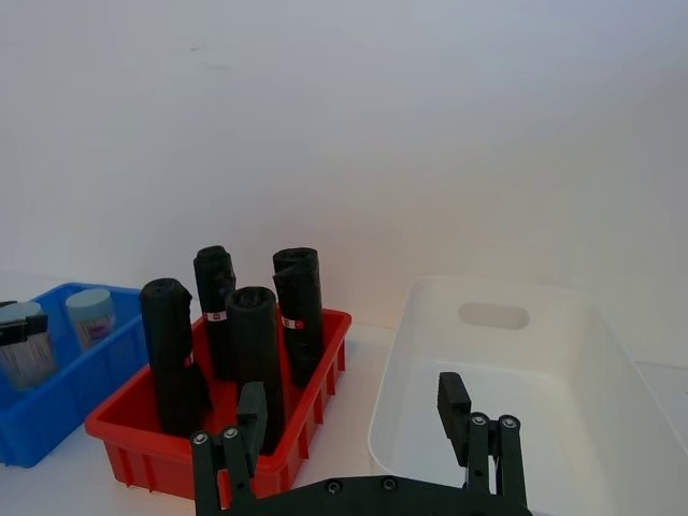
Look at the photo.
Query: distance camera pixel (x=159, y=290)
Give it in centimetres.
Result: 36.7 centimetres
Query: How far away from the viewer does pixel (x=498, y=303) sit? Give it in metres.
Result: 0.491 metres
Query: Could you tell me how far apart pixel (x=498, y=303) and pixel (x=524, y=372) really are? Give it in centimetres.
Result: 8.9 centimetres
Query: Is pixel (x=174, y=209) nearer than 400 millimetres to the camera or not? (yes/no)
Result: no
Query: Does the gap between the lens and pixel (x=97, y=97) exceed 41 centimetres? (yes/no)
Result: yes
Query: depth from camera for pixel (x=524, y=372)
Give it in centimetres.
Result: 49.7 centimetres
